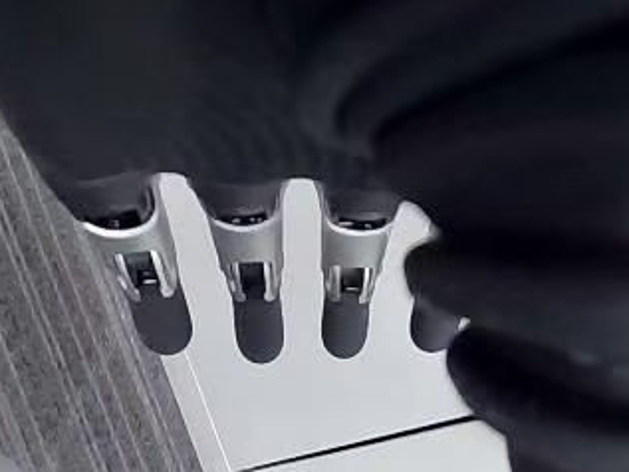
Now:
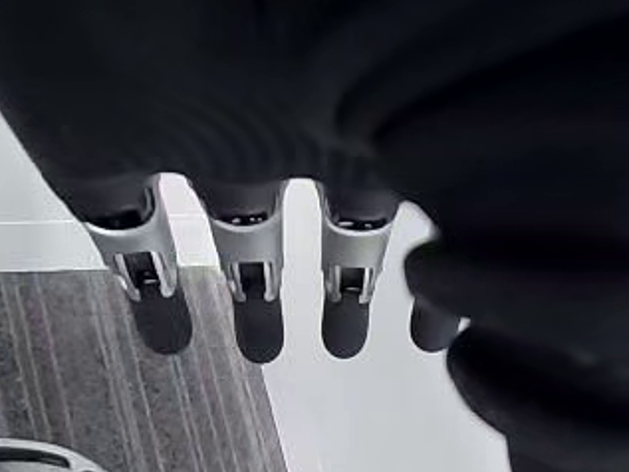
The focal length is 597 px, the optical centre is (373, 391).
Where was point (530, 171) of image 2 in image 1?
on the gripper
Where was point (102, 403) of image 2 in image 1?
out of view
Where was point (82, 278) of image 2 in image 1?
out of view
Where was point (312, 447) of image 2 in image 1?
hidden
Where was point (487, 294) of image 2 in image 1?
on the gripper
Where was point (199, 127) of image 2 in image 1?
on the gripper
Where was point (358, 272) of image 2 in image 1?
on the gripper
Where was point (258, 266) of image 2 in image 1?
on the gripper
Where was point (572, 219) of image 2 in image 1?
on the gripper
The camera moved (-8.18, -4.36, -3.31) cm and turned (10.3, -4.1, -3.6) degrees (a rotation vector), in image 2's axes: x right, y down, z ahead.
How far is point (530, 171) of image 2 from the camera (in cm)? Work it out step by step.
Match in image 1: it moves with the camera, so can't triangulate
Estimated depth ≈ 4.9 cm
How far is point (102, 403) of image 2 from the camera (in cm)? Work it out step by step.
Match in image 1: out of view, so can't triangulate
Estimated depth ≈ 58.2 cm
